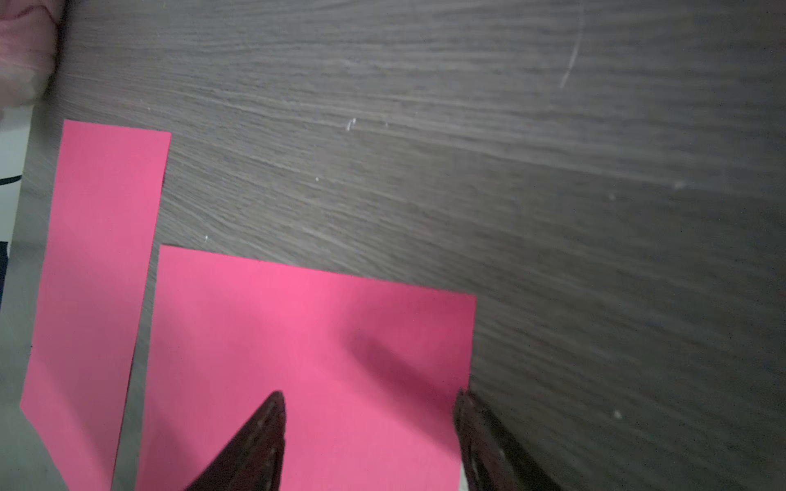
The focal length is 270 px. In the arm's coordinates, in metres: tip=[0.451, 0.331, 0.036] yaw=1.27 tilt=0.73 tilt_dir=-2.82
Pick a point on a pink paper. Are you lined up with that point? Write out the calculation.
Pink paper: at (113, 161)
Where the gripper would land if lowered straight down: (396, 391)
Error right in the image: about -0.245 m
Error up in the image: about 0.127 m
Image right, in the arm's axes = (cos(yaw), sin(yaw)) = (cos(1.27), sin(1.27)) = (0.296, 0.955)
Image up, in the arm's axes = (-sin(yaw), cos(yaw)) = (-0.955, 0.296)
Move = error right * image right + error up * image up = -0.245 * (0.296, 0.955) + 0.127 * (-0.955, 0.296) = (-0.194, -0.196) m
Goal = tip + move = (0.451, 0.331) + (-0.194, -0.196) = (0.257, 0.135) m
Distance to move = sqrt((-0.194)^2 + (-0.196)^2) = 0.276 m
Lined up (within 0.02 m)? 0.276 >= 0.02, so no
